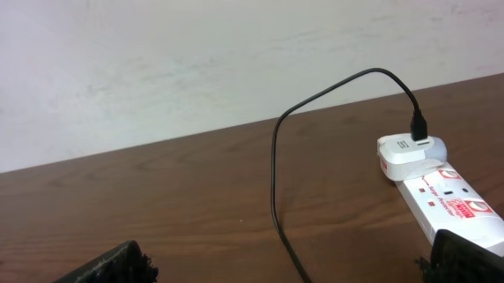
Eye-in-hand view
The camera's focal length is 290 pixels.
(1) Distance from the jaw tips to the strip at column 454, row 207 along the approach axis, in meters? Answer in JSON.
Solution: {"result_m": 0.160}
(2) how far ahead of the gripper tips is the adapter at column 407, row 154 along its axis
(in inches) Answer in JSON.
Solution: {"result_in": 8.6}
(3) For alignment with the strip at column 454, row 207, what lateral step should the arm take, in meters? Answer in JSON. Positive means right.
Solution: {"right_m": 0.169}
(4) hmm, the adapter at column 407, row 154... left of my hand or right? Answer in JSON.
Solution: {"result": "right"}
